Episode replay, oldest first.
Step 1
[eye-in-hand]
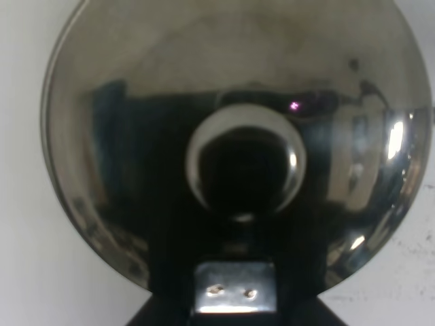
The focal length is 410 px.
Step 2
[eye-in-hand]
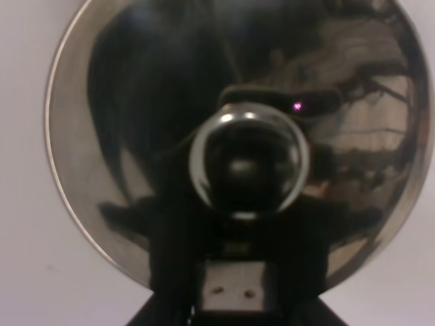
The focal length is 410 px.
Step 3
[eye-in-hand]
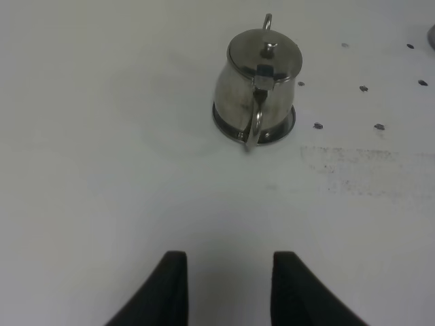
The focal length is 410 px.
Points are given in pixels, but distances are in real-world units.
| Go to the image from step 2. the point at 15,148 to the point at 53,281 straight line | 4.7 inches |
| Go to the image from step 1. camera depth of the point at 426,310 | 6.9 inches |
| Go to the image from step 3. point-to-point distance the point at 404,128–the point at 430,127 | 1.0 inches |
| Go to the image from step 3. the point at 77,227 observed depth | 11.9 inches |
